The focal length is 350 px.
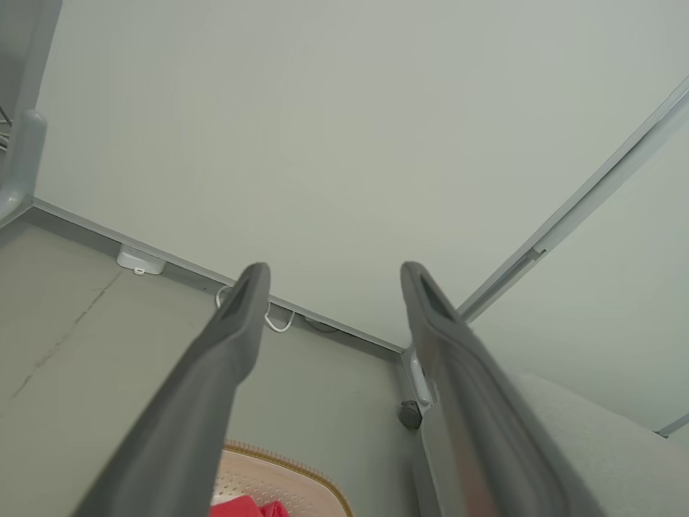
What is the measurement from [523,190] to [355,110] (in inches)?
15.47

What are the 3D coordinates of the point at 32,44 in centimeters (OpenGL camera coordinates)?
(-48.5, 33.2, -50.9)

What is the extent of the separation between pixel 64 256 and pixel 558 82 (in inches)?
38.97

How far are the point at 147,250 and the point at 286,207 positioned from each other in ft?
1.02

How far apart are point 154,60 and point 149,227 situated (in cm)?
31.2

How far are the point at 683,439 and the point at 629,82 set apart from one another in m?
1.30

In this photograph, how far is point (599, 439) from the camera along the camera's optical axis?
544 millimetres

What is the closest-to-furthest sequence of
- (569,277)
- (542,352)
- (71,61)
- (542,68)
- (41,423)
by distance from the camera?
(41,423)
(71,61)
(542,68)
(569,277)
(542,352)

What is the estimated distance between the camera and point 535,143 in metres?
0.67

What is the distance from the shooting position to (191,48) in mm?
534

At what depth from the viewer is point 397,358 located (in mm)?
1056

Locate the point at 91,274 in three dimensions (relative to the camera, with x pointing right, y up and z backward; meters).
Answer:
(-0.499, -0.032, -0.682)

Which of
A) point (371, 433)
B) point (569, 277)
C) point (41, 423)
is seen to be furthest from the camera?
point (569, 277)

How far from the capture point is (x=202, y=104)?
0.58 m

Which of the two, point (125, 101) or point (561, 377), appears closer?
point (125, 101)

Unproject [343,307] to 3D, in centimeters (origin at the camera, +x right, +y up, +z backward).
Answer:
(-0.2, -12.1, -86.5)

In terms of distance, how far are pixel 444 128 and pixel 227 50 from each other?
0.39m

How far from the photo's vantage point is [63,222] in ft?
2.41

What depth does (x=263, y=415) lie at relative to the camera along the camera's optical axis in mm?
671

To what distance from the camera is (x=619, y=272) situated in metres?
0.86

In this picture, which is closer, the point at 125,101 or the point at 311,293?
the point at 125,101

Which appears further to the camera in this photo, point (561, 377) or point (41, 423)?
point (561, 377)

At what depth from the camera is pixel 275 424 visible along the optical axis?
673mm
